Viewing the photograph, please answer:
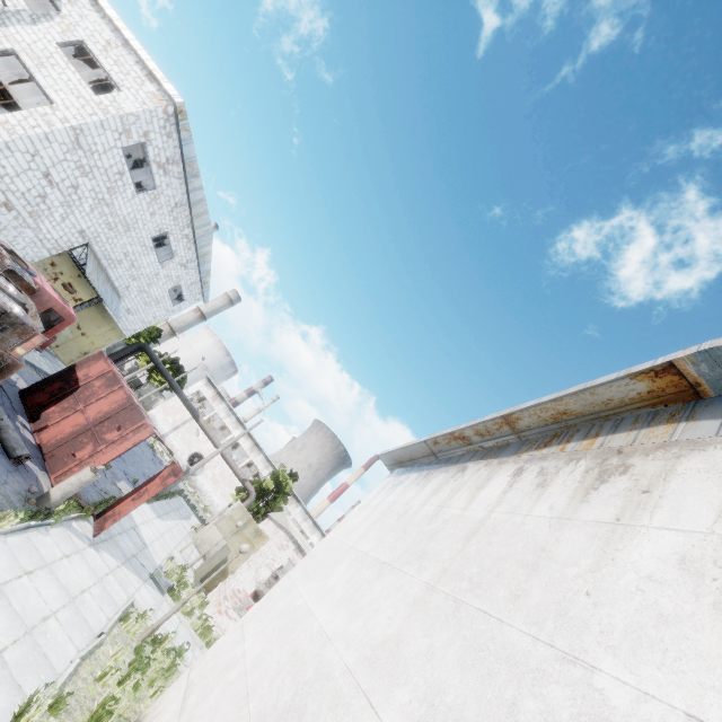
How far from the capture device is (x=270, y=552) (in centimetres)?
1822

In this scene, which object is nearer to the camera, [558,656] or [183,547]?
[558,656]

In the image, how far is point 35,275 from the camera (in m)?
12.0

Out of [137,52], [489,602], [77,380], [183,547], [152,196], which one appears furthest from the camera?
[183,547]

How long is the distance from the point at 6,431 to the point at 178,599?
30.2 ft

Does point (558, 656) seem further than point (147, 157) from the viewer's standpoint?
No

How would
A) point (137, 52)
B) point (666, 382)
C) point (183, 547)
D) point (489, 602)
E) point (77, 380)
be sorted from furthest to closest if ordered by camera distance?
point (183, 547) → point (137, 52) → point (77, 380) → point (666, 382) → point (489, 602)

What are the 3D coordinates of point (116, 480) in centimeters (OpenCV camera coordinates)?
(-1243, 606, 1838)

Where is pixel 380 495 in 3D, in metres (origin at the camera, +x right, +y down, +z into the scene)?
(0.53, 3.62, 9.69)

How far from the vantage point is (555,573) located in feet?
11.8

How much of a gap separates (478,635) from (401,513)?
13.5ft

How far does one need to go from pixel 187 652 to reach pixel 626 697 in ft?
48.2

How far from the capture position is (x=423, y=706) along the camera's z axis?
3.29m

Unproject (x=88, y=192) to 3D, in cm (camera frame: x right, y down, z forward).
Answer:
(-1252, -775, 1659)

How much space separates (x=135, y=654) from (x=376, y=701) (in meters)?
9.07

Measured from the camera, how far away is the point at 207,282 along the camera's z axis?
97.0 feet

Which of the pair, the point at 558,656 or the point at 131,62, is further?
the point at 131,62

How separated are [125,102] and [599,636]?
21112 millimetres

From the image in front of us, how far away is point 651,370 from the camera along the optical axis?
15.2 ft

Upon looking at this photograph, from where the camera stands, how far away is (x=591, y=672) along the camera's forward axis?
2.61m

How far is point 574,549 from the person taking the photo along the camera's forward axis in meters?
3.69

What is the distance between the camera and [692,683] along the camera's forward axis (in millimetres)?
2199

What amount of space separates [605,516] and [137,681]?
34.9 ft
